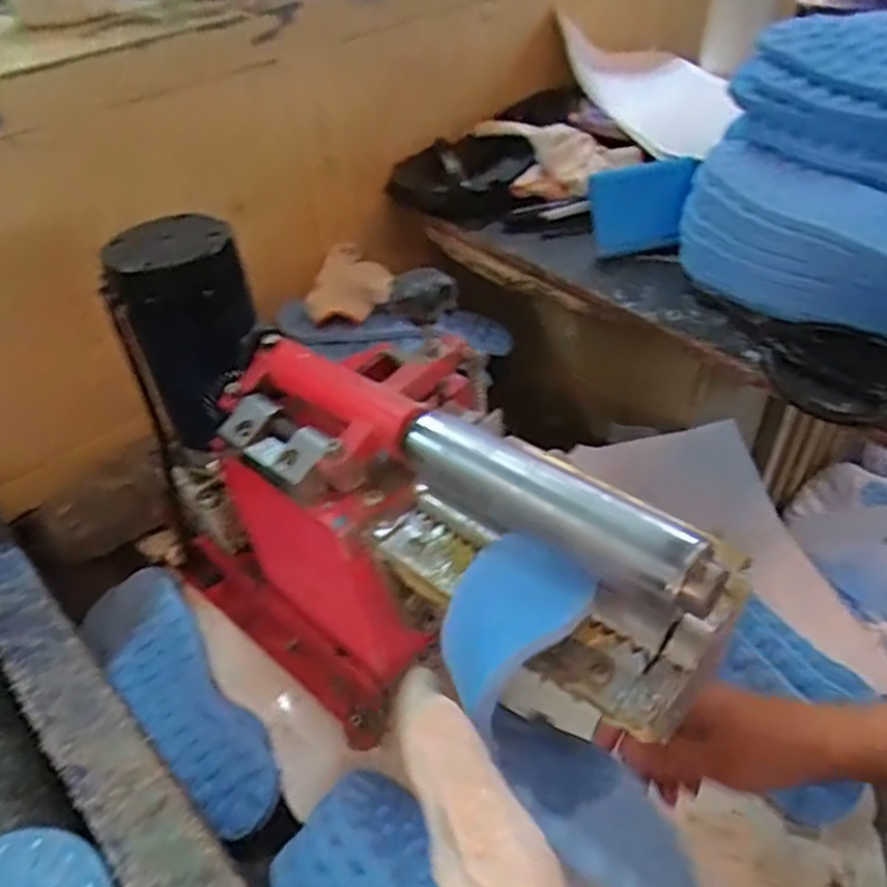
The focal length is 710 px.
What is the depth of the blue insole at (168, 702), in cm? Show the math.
Edges: (114, 587), (262, 826)
True span ≈ 21.5 cm
Span in the image = sqrt((262 - 114)^2 + (826 - 587)^2) = 281 px
Distance from the camera = focal length * true span / span in the image = 710 * 21.5 / 281 = 54.3 cm
